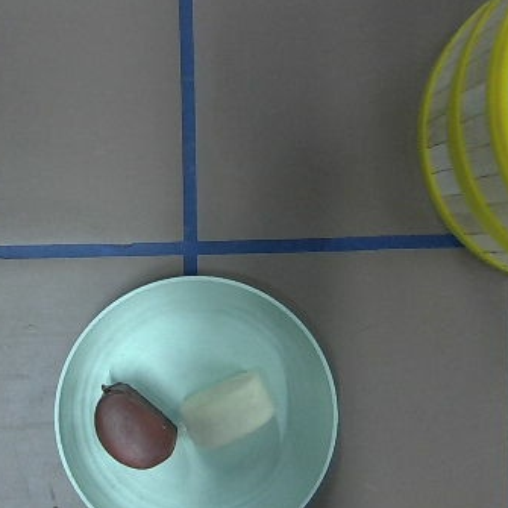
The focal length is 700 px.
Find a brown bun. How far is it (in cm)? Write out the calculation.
Location: (137, 429)
Endpoints: (98, 401), (166, 460)
Size in pixels = sqrt((166 - 98)**2 + (460 - 401)**2) = 90 px
True size ~ 6.1 cm
Depth = focal length * true size / size in pixels = 700 * 6.1 / 90 = 47.4 cm
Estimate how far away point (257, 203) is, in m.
0.513
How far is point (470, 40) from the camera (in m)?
0.439
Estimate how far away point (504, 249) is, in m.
0.452
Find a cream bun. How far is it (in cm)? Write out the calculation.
Location: (228, 410)
Endpoints: (187, 430), (267, 393)
Size in pixels = sqrt((267 - 187)**2 + (430 - 393)**2) = 88 px
True size ~ 6.1 cm
Depth = focal length * true size / size in pixels = 700 * 6.1 / 88 = 48.5 cm
